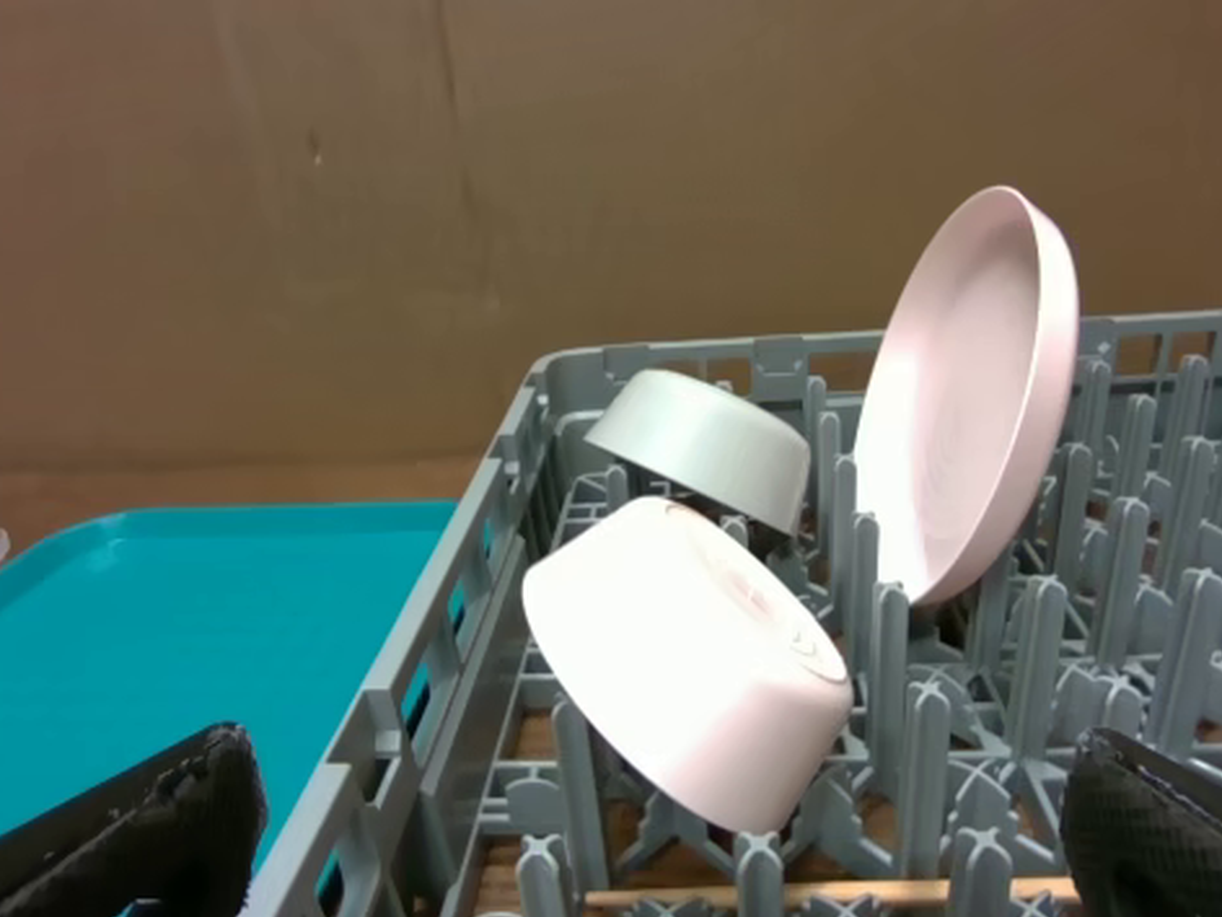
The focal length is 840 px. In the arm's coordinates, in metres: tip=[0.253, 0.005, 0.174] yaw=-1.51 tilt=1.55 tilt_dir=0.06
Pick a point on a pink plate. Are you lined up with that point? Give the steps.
Pink plate: at (972, 371)
Spot straight below the gripper: below the picture
Error right in the picture ≈ 0.137 m
Error up in the picture ≈ 0.288 m
Picture right, in the arm's axes = (cos(yaw), sin(yaw)) = (cos(-1.51), sin(-1.51)) = (0.061, -0.998)
Picture up, in the arm's axes = (-sin(yaw), cos(yaw)) = (0.998, 0.061)
Move = error right × picture right + error up × picture up = 0.137 × (0.061, -0.998) + 0.288 × (0.998, 0.061) = (0.296, -0.119) m
New position = tip + move = (0.253, 0.005) + (0.296, -0.119) = (0.549, -0.114) m
Length of the move = √(0.296² + (-0.119)²) = 0.319 m
Lined up (within 0.02 m)? 0.319 ≥ 0.02, so no
